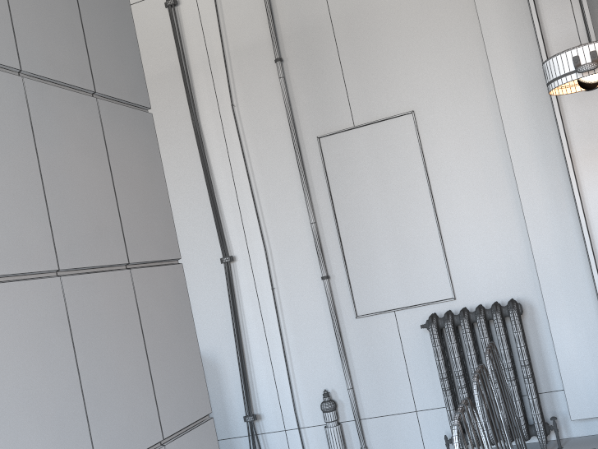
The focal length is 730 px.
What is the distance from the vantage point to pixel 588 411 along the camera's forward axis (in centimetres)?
453

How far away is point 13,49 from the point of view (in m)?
2.94

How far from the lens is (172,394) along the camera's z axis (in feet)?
11.4

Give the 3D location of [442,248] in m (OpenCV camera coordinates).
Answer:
(0.98, 0.17, 4.98)

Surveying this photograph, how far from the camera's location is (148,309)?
136 inches

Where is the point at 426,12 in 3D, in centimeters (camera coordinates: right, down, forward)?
(88, -146, 503)

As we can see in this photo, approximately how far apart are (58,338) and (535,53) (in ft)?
11.2

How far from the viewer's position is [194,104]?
556cm

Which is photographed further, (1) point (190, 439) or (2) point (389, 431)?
(2) point (389, 431)

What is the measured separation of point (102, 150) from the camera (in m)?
3.38

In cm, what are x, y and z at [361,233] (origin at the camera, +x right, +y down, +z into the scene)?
(44, 7, 517)

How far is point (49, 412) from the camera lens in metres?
2.67

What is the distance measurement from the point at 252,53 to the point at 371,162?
1235 mm

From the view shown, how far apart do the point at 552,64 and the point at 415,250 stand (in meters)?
2.39

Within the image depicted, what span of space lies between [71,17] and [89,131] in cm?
55

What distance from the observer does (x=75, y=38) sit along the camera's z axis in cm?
338

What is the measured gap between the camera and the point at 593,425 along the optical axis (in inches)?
184

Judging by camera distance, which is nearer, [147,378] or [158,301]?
[147,378]

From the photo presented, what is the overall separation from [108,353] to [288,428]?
8.45 ft

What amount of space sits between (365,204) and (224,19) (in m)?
1.78

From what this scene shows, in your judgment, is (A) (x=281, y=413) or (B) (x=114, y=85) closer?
(B) (x=114, y=85)

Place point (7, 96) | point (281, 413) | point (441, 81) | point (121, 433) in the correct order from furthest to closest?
1. point (281, 413)
2. point (441, 81)
3. point (121, 433)
4. point (7, 96)

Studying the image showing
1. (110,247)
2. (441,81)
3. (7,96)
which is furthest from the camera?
(441,81)
